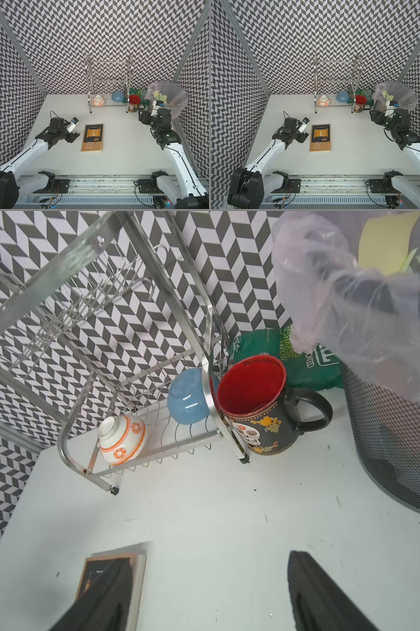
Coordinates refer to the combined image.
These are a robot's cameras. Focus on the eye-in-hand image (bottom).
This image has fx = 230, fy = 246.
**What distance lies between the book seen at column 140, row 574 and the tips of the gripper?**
About 34.0cm straight-line.

